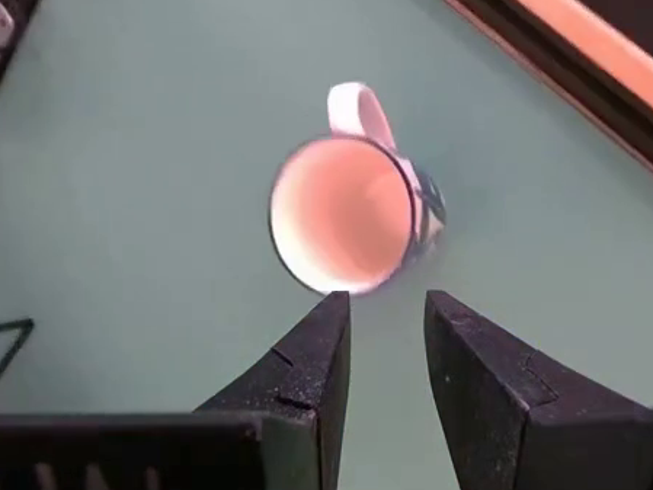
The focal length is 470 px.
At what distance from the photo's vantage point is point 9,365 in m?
0.584

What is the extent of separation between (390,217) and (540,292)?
0.420 feet

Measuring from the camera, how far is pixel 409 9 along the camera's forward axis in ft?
1.106

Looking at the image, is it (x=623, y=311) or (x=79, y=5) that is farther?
(x=79, y=5)

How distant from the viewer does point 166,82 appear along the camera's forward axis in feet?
1.494

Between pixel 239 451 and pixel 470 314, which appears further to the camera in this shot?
pixel 470 314

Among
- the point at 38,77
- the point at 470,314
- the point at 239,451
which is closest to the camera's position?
the point at 239,451

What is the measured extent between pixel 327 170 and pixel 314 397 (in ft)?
0.655

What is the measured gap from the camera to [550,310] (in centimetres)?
29.6

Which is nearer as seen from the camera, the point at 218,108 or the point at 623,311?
the point at 623,311

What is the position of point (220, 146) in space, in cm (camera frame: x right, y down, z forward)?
(-9.3, -8.8, 42.4)

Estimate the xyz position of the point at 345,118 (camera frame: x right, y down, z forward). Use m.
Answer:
(0.010, -0.067, 0.249)

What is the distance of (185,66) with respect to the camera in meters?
0.443

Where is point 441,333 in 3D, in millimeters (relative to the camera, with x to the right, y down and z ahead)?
(23, 18, 93)

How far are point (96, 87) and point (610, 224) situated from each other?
49.3 cm

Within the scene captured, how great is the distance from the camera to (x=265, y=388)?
0.212 feet

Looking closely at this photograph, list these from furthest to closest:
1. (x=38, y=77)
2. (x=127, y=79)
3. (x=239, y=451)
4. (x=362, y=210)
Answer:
1. (x=38, y=77)
2. (x=127, y=79)
3. (x=362, y=210)
4. (x=239, y=451)

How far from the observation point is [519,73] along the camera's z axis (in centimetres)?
30.1

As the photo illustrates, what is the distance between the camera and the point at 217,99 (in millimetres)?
425

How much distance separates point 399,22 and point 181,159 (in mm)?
231

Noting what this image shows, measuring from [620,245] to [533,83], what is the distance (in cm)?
11.6

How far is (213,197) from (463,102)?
0.230 m

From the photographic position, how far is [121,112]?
48.6 centimetres
